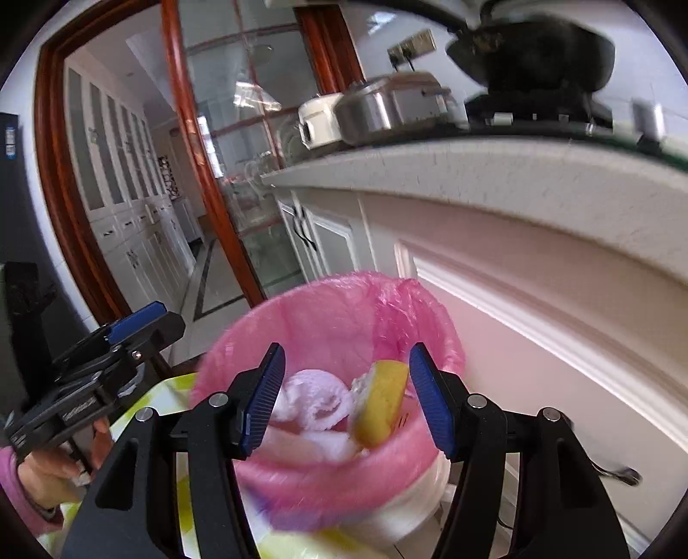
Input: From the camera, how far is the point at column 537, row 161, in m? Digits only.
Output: 0.094
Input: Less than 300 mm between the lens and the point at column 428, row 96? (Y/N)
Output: N
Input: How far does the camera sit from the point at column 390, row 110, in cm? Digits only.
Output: 56.9
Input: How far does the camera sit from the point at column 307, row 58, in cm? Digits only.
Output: 95.8
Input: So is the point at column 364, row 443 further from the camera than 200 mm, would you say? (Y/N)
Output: N
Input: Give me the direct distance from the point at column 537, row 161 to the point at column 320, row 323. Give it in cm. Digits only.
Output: 29.0
